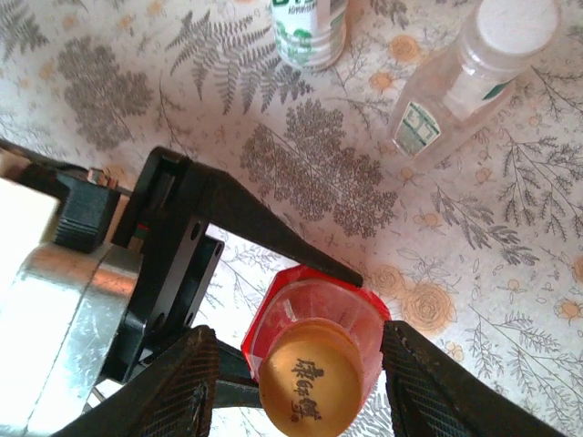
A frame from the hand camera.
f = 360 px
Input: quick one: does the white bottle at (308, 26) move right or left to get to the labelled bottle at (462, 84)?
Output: Right
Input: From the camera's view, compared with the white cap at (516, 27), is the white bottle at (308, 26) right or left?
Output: Left
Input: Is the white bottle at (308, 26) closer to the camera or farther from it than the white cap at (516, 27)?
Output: Farther
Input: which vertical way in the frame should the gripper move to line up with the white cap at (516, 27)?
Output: Up
